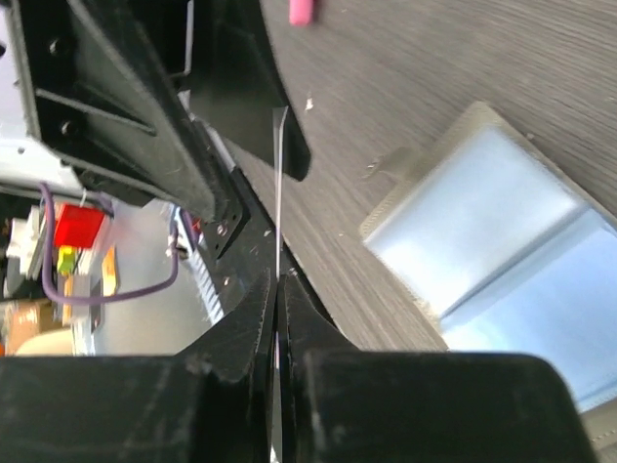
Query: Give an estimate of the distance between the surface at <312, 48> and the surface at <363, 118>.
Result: 10.9 cm
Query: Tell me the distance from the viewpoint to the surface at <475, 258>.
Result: 22.1 cm
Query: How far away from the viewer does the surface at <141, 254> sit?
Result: 61.7 cm
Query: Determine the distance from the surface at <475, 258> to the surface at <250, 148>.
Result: 12.7 cm
